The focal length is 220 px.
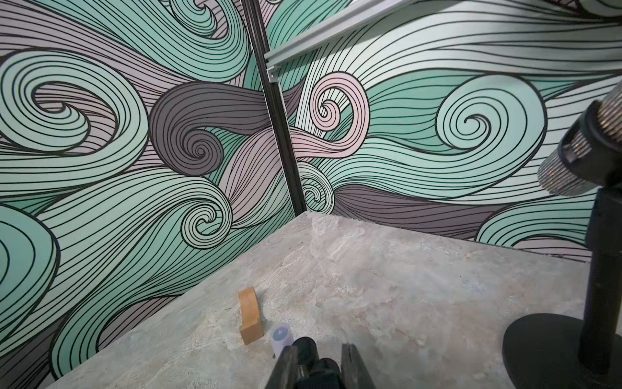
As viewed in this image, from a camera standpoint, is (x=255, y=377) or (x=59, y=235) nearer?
(x=255, y=377)

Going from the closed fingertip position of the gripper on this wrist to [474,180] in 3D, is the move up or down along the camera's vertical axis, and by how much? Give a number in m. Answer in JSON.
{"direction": "up", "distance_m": 0.068}

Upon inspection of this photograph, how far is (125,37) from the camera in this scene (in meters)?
0.35

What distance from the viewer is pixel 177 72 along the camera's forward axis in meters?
0.41

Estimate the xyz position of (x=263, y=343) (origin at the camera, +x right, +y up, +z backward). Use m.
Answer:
(-0.062, -0.165, -0.255)

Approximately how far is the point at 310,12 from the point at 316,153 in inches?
10.79

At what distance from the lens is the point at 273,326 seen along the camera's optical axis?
0.893ft

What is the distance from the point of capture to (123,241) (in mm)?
364

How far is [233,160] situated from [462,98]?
0.46 metres

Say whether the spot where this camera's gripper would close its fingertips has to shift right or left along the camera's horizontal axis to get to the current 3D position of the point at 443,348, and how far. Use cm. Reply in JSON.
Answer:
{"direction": "right", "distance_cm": 12.6}

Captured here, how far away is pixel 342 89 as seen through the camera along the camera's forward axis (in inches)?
17.91

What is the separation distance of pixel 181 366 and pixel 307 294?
163mm

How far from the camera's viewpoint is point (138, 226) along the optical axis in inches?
14.86

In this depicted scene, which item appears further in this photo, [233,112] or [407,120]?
[233,112]

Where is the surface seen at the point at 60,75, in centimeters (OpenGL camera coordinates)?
(-35.1, 14.8, -29.8)

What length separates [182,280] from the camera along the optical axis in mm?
436

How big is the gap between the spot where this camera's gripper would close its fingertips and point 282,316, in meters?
0.21

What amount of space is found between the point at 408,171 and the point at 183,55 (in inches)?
19.00

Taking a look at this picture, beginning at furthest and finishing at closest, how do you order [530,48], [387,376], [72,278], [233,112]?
1. [233,112]
2. [72,278]
3. [530,48]
4. [387,376]

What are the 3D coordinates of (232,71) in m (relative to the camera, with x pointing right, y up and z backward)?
(-0.189, 0.253, -0.491)

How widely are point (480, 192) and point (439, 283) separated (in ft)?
0.62

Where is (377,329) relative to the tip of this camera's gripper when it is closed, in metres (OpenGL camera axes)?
(0.068, -0.094, -0.151)

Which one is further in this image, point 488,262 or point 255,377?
point 488,262

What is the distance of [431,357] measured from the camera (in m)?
0.21

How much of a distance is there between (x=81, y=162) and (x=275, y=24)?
440 mm

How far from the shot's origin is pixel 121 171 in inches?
13.98

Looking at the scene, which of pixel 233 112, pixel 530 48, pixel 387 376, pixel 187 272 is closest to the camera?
pixel 387 376
